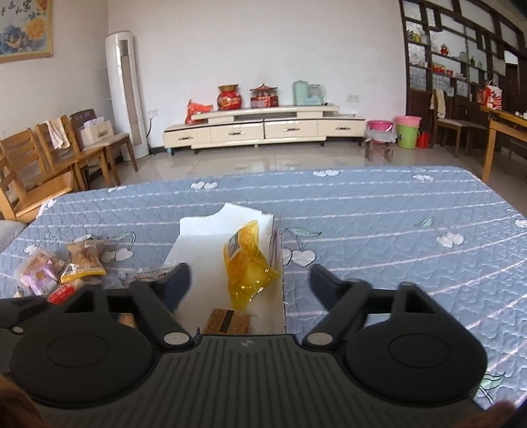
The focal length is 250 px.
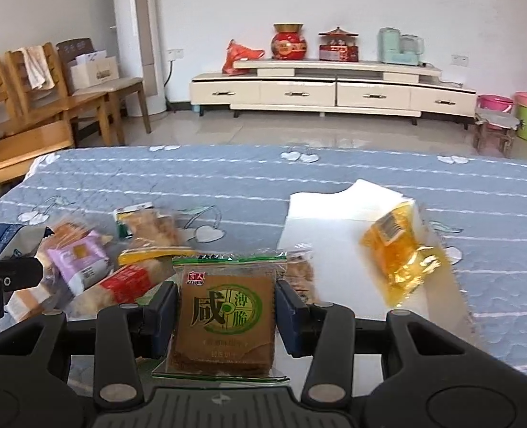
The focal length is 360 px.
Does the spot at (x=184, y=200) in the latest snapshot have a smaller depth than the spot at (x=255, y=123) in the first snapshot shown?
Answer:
yes
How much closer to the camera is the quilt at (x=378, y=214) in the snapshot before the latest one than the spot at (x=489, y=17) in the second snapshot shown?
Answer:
1.61 meters
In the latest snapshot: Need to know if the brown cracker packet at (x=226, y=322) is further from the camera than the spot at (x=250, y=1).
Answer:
no
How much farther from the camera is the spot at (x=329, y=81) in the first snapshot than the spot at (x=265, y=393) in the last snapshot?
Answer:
2.29 meters
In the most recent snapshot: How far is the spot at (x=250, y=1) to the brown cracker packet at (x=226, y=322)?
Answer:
about 2.86 meters
